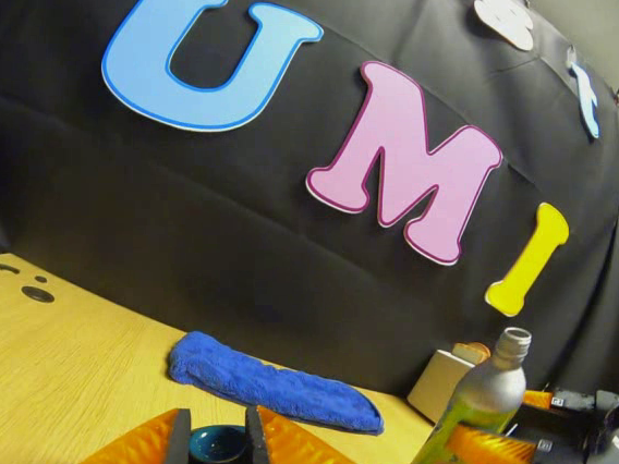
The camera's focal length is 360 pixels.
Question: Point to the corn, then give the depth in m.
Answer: I can't spot any corn.

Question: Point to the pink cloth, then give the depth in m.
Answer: I can't answer that: there isn't a pink cloth in the photo.

